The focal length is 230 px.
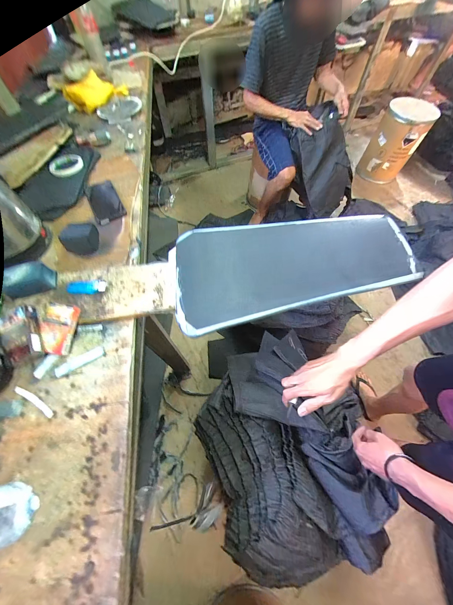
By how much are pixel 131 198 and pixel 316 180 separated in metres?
1.139

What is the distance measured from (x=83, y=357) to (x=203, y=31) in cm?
209.6

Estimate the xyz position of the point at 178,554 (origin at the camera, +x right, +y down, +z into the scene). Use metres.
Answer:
(-0.175, 0.926, 0.830)

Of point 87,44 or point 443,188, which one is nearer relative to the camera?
point 87,44

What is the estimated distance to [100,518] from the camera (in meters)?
0.308

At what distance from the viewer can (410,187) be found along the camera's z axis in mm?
1843

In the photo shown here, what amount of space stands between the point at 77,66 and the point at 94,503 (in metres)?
1.583

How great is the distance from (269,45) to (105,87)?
76.3 cm

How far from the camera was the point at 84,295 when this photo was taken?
46.7 cm

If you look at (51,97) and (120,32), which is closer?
(51,97)

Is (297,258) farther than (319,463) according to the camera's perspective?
No

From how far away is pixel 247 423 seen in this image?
574mm

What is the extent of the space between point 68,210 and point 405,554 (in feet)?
5.543

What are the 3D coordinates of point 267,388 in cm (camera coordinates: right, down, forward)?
(11.6, 24.6, 64.3)

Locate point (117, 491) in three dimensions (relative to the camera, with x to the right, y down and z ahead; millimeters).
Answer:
(-155, 268, 322)

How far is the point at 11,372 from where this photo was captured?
40.1 cm

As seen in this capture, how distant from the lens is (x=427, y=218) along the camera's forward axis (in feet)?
5.372

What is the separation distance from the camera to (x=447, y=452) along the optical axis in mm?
449

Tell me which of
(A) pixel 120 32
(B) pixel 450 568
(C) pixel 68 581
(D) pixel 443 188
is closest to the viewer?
(C) pixel 68 581

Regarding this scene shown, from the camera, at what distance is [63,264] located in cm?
51.9

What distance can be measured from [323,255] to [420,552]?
1.271 meters

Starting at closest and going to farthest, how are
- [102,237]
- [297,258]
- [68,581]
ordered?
[68,581] → [297,258] → [102,237]

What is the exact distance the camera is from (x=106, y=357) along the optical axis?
417mm
